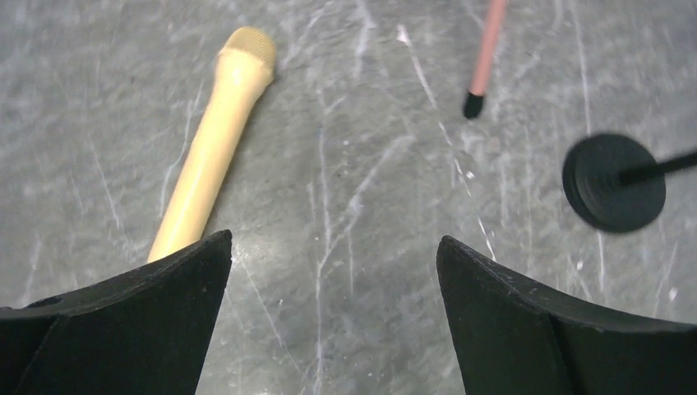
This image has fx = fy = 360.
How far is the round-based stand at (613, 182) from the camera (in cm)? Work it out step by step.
True size ≈ 10.5 cm
Edges: (588, 137), (638, 228)
Size in the image = √((638 - 588)² + (228 - 137)²) = 104 px
Distance = focal length · true size / size in the image = 360 · 10.5 / 104 = 36.3 cm
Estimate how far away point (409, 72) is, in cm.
36.7
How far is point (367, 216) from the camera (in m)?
0.33
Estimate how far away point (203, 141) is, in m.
0.29
